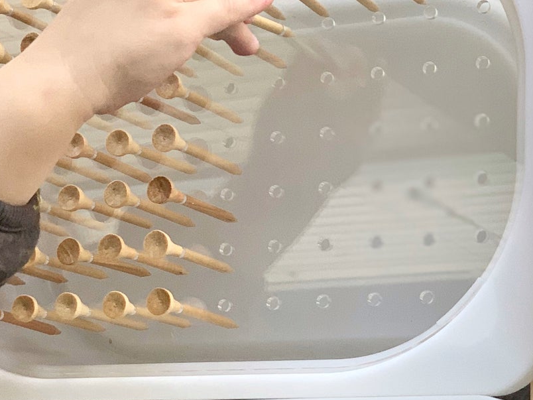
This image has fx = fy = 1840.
Prompt: I'd like to know the width of the wooden peg @ (55, 314). (in centimetres) Digits only.
Response: 1.0

Prompt: Depth of the wooden peg @ (55, 314) from the viewer in centimetres? Digits only.
Response: 110.0

Prompt: Tell me how far into the scene the wooden golf tee @ (175, 194) sits, measured from the camera. (in centimetres) Digits only.
Response: 108.0

